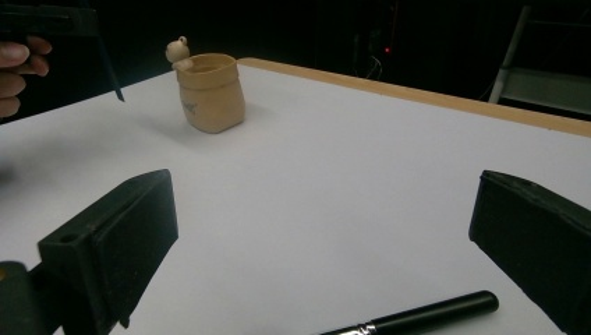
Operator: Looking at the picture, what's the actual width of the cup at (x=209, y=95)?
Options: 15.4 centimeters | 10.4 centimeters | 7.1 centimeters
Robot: 7.1 centimeters
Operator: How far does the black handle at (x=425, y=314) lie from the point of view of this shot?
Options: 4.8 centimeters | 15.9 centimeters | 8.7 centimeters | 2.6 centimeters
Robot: 15.9 centimeters
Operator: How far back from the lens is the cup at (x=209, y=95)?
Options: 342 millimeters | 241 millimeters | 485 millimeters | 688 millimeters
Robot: 342 millimeters
